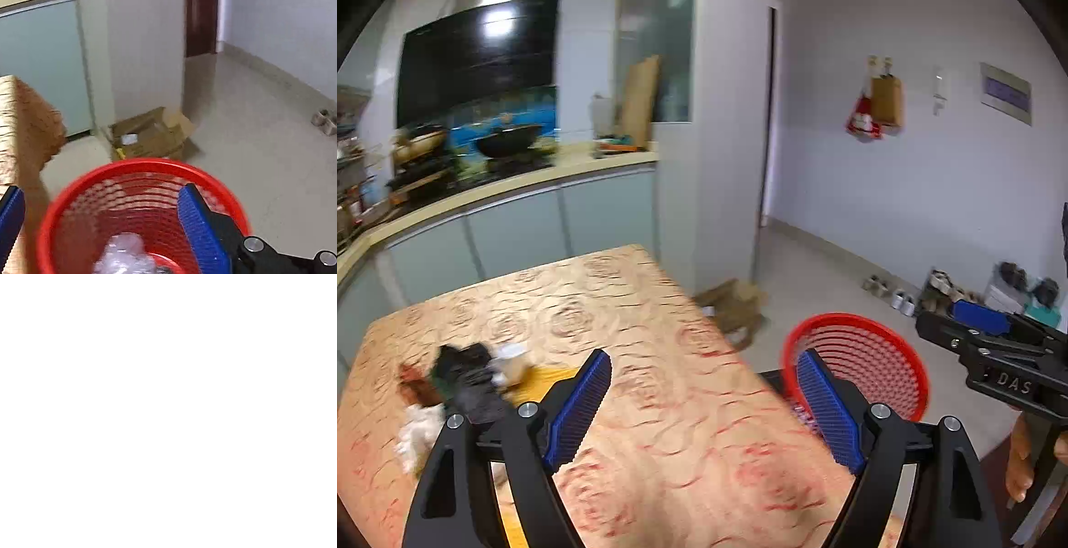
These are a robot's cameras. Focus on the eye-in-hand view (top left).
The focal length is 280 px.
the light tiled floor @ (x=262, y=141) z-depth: 4.7 feet.
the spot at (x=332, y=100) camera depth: 5.4 feet.
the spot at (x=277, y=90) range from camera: 6.1 feet.
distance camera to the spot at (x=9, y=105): 1.3 feet.
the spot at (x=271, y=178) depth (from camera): 4.1 feet.
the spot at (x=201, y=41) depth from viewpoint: 7.4 feet.
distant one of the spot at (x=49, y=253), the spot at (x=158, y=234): The spot at (x=158, y=234).
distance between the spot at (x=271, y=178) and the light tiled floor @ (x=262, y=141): 0.9 feet.
